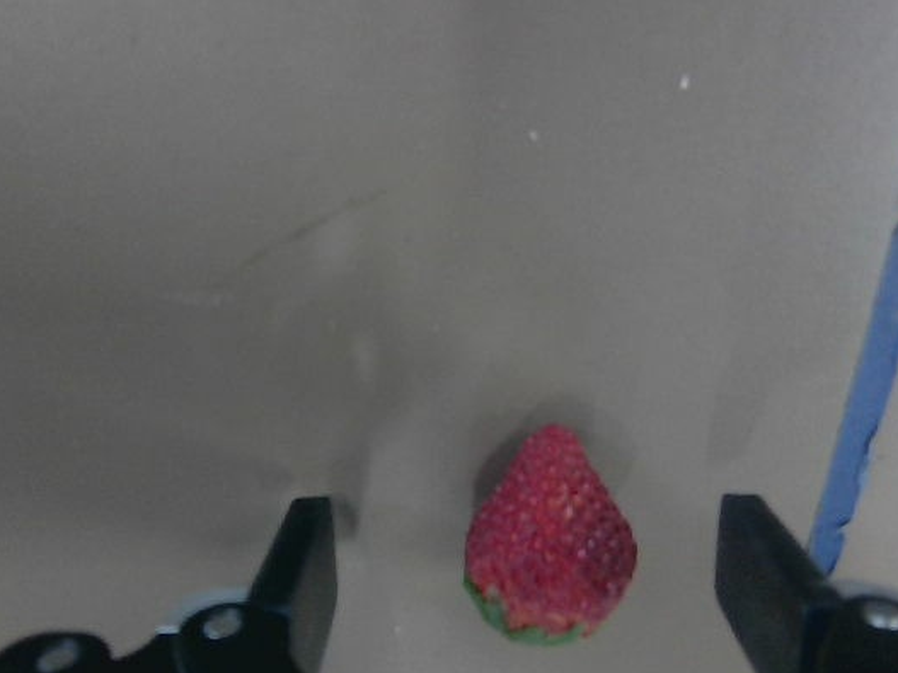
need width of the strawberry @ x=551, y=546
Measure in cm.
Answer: 2.9
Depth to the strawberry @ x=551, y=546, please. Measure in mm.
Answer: 138
